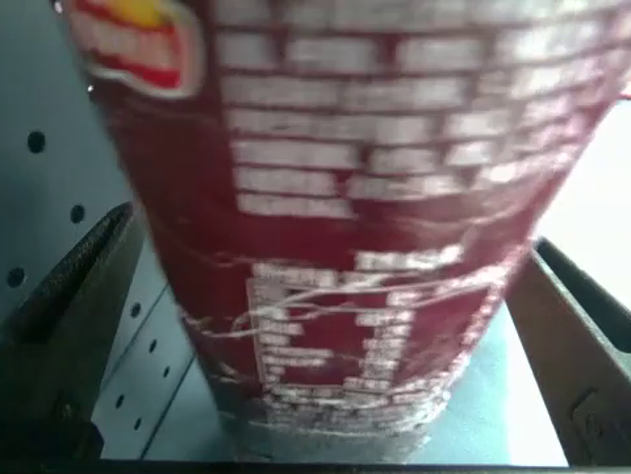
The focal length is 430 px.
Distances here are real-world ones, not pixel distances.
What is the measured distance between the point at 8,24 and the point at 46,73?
13 millimetres

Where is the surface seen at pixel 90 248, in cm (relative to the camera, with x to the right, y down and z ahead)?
(-5.3, 0.3, 9.7)

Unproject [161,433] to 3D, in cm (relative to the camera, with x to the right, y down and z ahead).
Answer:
(-6.9, 8.8, 18.6)

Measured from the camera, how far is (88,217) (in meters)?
0.123

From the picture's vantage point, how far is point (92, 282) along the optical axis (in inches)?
3.45

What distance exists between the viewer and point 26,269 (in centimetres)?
10.5

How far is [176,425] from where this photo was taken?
19.0 centimetres

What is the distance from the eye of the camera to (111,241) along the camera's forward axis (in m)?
0.100

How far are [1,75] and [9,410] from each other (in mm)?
71

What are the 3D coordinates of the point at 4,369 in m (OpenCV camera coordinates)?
(-0.053, 0.023, 0.068)

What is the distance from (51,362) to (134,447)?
0.409 feet

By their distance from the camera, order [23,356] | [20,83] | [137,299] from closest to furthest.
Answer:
1. [23,356]
2. [20,83]
3. [137,299]

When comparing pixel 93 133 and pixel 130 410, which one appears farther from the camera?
pixel 130 410

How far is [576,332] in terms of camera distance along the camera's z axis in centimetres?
9.0

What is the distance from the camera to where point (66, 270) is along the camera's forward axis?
8.9 centimetres

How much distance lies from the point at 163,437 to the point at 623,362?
17.5 cm

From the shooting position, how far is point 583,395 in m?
0.088

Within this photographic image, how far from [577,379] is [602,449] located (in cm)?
1.3

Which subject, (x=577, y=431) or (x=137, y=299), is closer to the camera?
(x=577, y=431)

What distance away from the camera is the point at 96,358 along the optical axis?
0.091 metres

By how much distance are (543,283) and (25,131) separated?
125 mm

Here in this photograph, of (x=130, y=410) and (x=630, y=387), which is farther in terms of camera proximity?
(x=130, y=410)

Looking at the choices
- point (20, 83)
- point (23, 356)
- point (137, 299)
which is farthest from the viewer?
point (137, 299)
